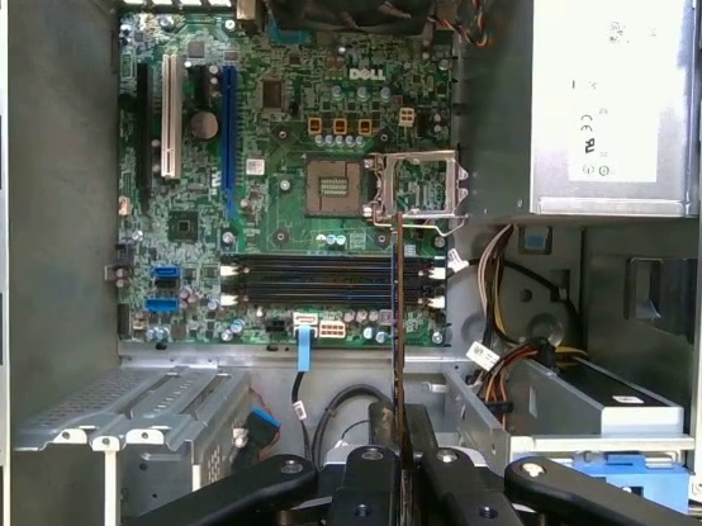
Depth comparison between the spot at (530, 484) and the spot at (502, 460): which is farther?
Answer: The spot at (502, 460).
Can you tell if the spot at (535, 128) is closer to the camera than the spot at (403, 192)? Answer yes or no.
Answer: Yes.
What's the camera's distance to the spot at (437, 261)?
Answer: 36.0cm.
